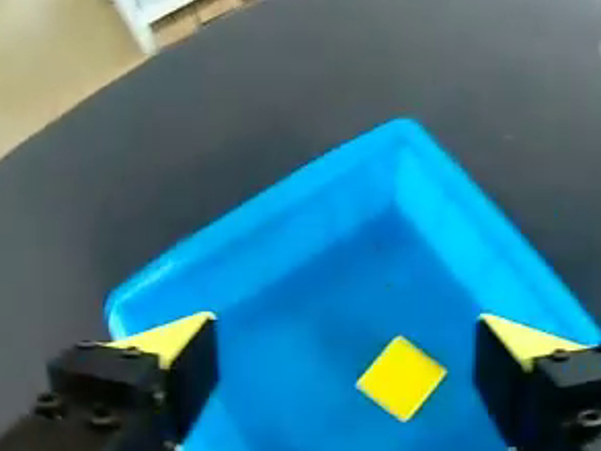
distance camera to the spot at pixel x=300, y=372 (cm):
22.6
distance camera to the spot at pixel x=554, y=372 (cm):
7.3
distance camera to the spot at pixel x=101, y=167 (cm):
30.7
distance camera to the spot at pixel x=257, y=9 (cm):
34.9
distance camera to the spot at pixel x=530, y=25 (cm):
29.4
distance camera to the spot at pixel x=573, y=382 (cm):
6.7
